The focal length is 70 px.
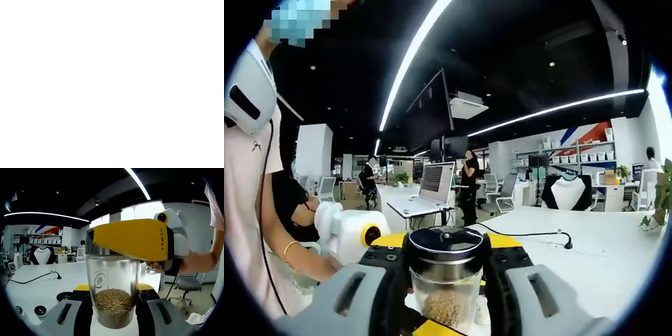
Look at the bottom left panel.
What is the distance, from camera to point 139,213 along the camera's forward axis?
7.502 feet

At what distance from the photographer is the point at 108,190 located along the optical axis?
1730mm

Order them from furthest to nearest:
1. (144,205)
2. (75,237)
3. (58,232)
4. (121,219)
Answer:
(75,237)
(58,232)
(121,219)
(144,205)

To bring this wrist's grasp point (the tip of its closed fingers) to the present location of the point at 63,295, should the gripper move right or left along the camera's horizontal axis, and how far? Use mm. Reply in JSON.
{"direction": "left", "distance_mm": 117}

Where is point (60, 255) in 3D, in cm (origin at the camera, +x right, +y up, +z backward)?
(-195.8, -16.4, -216.7)

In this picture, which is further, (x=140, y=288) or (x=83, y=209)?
(x=83, y=209)

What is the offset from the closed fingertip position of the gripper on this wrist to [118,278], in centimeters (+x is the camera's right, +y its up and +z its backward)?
(0.6, 2.5, 5.9)

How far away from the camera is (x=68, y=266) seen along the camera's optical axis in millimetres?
797

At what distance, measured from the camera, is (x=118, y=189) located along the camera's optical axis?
5.444 ft

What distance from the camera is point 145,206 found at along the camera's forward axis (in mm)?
2107

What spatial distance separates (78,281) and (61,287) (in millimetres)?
151

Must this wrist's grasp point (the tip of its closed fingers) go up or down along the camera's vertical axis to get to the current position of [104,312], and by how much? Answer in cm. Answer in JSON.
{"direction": "down", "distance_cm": 2.5}

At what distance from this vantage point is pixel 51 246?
3291 mm

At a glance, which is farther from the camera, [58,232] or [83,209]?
[58,232]

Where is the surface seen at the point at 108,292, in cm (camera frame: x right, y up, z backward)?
(-0.6, -4.3, -6.7)

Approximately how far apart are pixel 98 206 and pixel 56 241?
10.853 ft

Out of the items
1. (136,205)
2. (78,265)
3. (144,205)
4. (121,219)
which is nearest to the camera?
(78,265)

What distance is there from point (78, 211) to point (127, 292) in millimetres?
3917

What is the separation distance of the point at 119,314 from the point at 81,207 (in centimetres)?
355.7

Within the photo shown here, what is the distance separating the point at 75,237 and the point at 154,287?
5.477m

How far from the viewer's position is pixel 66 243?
13.594ft

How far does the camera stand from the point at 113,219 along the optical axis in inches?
116.12

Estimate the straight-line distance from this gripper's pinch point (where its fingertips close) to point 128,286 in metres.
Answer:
0.060

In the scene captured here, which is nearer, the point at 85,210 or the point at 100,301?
the point at 100,301

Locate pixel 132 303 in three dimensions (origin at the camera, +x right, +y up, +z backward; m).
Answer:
(0.022, -0.064, -0.072)

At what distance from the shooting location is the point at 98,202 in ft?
7.136

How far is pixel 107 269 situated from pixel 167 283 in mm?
2437
